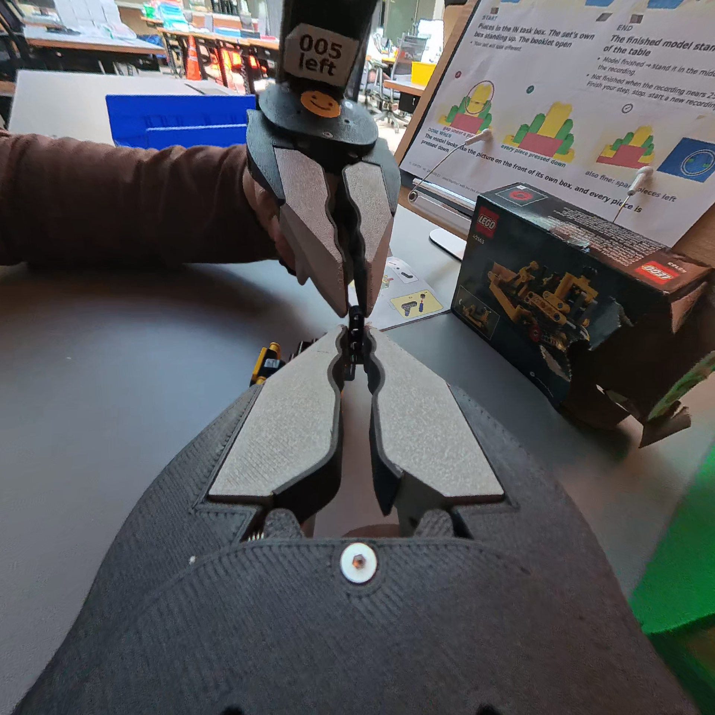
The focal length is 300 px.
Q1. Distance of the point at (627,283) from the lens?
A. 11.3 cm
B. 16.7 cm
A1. B

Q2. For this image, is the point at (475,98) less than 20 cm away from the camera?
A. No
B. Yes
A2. A

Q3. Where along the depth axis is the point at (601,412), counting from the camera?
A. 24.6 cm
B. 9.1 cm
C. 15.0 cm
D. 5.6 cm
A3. A

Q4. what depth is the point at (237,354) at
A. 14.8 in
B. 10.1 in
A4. B

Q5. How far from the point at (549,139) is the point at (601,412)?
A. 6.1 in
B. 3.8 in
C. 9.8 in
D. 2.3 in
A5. C

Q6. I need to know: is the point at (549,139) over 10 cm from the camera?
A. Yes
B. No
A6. A

